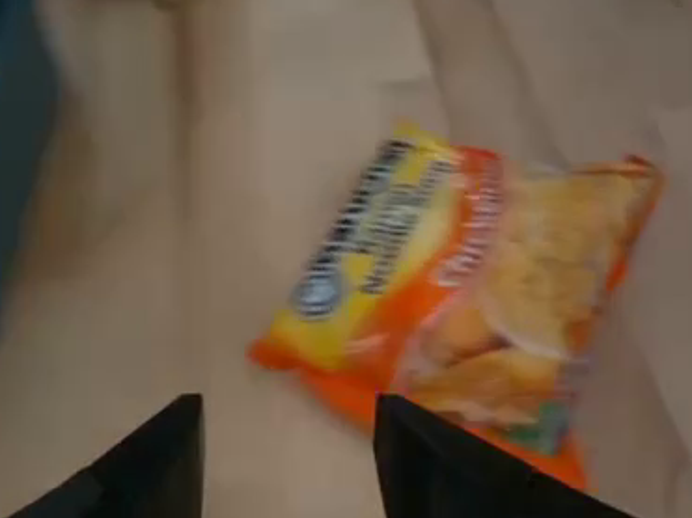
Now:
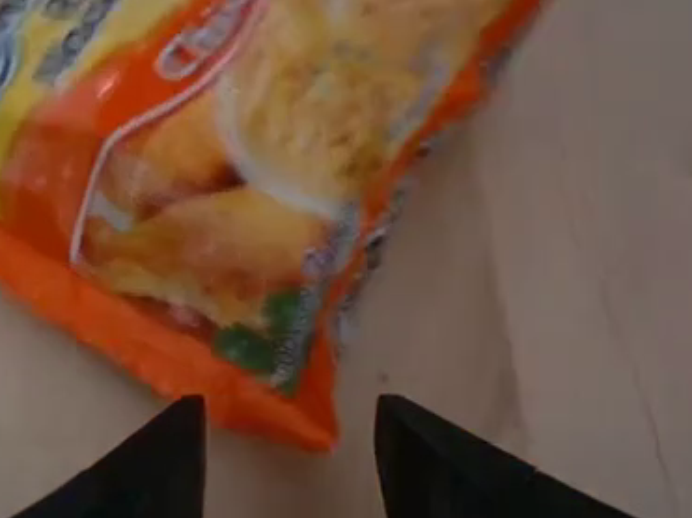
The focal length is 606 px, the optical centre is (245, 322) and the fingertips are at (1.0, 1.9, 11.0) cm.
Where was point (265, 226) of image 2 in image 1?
[525, 366]
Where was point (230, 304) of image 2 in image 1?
[511, 412]
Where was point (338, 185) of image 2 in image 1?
[562, 339]
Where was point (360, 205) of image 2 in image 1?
[576, 349]
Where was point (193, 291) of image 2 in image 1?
[485, 406]
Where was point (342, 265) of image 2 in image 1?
[573, 384]
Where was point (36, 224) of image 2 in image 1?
[374, 377]
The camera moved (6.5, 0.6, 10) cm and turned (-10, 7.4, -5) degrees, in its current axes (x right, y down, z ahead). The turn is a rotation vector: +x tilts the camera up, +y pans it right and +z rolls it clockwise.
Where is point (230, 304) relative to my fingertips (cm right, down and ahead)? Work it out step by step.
Same point in image 1: (511, 412)
Lens distortion: small
Without the rotation = (511, 412) rotated by (10, -7.4, 5) degrees = (416, 322)
Shift in x = 416 - 230 = 186 px
Pixels from centre = 416 - 245 = 171 px
Depth = (focal length * move right - pixels from centre * move ahead) / shift = (606 * 6.5 - 171 * 10) / 186 = (3939 - 1710) / 186 = 2229 / 186 = 12.0 cm
Right of the camera = (x - centre x) * depth / focal length = (230 - 245) * 12.0 / 606 = -0.3 cm
Down from the camera = (y - centre y) * depth / focal length = (304 - 322) * 12.0 / 606 = -0.4 cm
From the fingertips = (right, down, depth) - fingertips = (-0.3, -0.4, 12.0) - (1.0, 1.9, 11.0) = (-1.3, -2.3, 1.0) cm
Between the fingers? no
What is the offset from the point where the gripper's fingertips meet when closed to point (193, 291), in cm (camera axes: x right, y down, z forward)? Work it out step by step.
Same point in image 1: (485, 406)
Lens distortion: small
Without the rotation = (485, 406) rotated by (10, -7.4, 5) degrees = (393, 315)
Shift in x = 393 - 193 = 200 px
Pixels from centre = 393 - 245 = 148 px
Depth = (focal length * move right - pixels from centre * move ahead) / shift = (606 * 6.5 - 148 * 10) / 200 = (3939 - 1480) / 200 = 2459 / 200 = 12.3 cm
Right of the camera = (x - centre x) * depth / focal length = (193 - 245) * 12.3 / 606 = -1.1 cm
Down from the camera = (y - centre y) * depth / focal length = (291 - 322) * 12.3 / 606 = -0.6 cm
From the fingertips = (right, down, depth) - fingertips = (-1.1, -0.6, 12.3) - (1.0, 1.9, 11.0) = (-2.1, -2.5, 1.3) cm
Between the fingers? no
